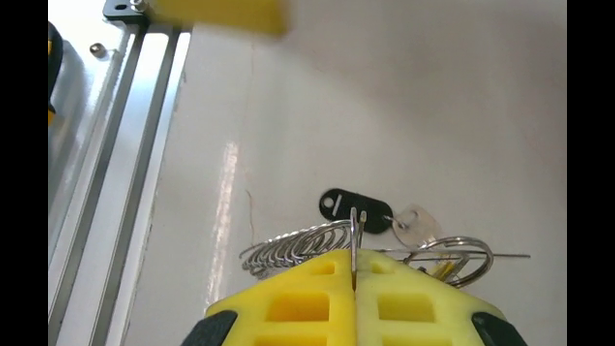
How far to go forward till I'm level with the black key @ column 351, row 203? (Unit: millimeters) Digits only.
131
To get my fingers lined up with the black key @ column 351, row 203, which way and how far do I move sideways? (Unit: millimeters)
left by 1
